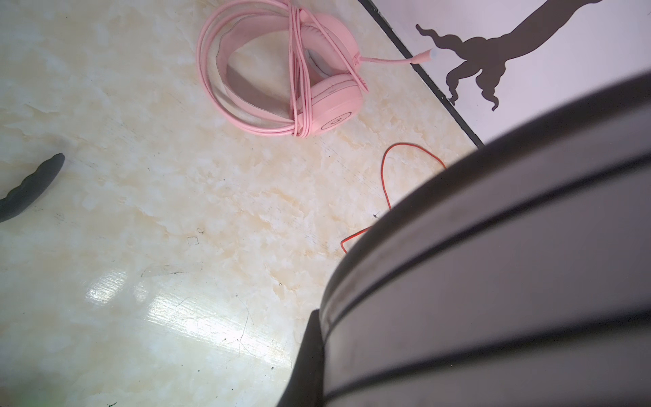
What's the depth of the pink headset at (x=317, y=88) in this frame? No need to be exact.
Answer: 29 cm.
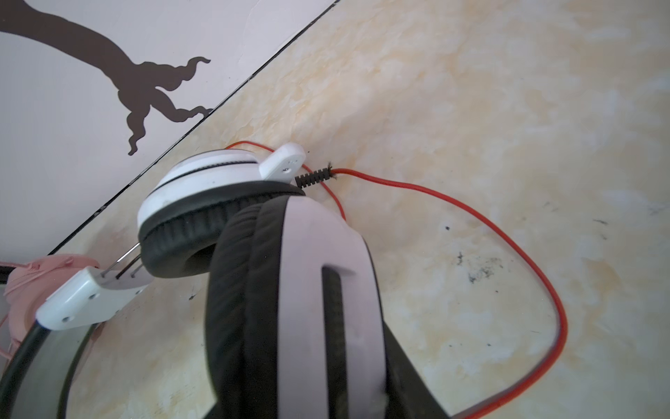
What's the depth of the point at (x=589, y=171) in this frame? No need to be exact.
Answer: 17 cm.
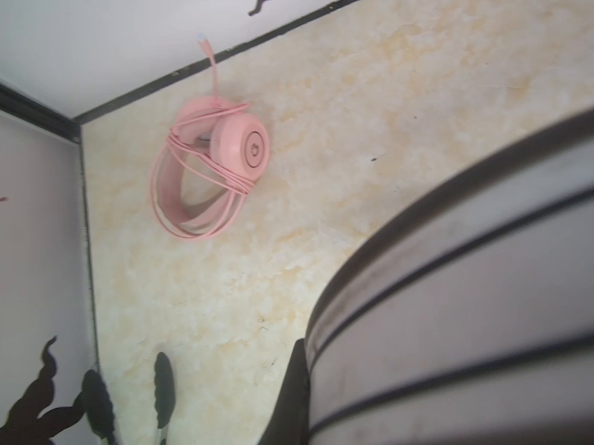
What's the depth of the pink headset at (x=216, y=161) in this frame? No need to be exact.
Answer: 36 cm.
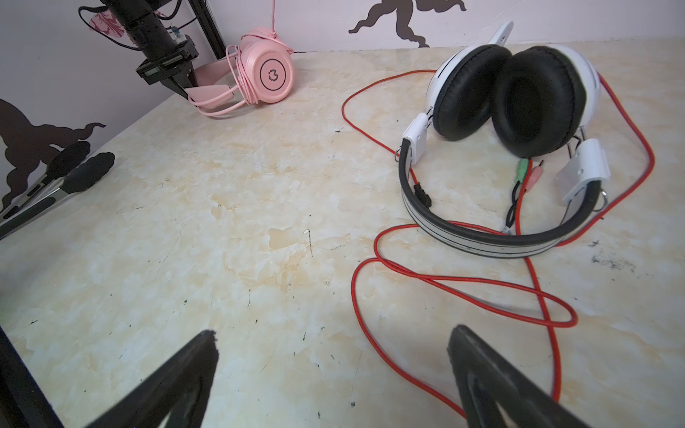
What's the depth of the point at (x=351, y=137) in this frame? No need to be exact.
Answer: 37 cm.
